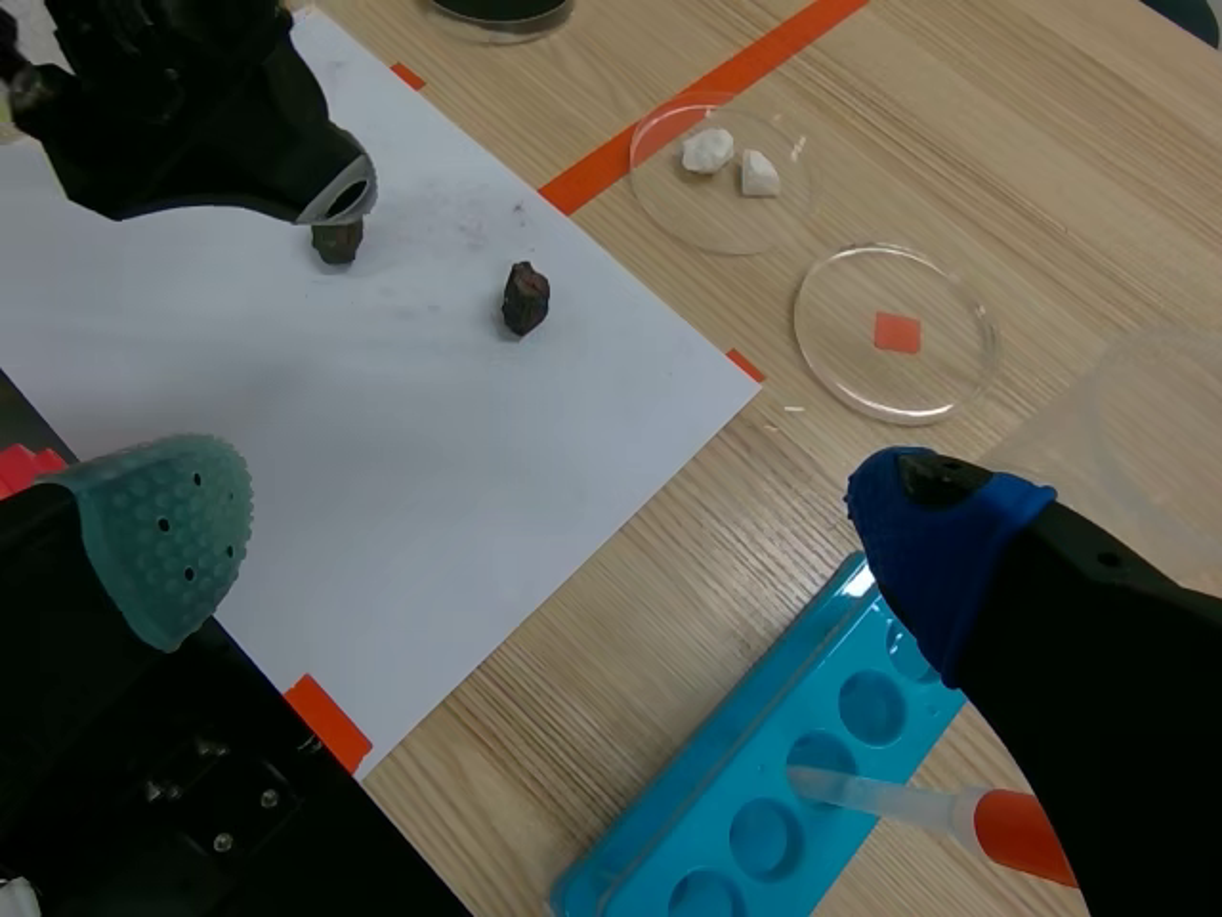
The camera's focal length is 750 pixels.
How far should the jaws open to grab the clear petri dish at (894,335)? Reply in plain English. The clear petri dish at (894,335): about 91 mm.
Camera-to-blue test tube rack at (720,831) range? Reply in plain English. Estimated at 237 mm.
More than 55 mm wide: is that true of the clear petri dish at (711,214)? Yes
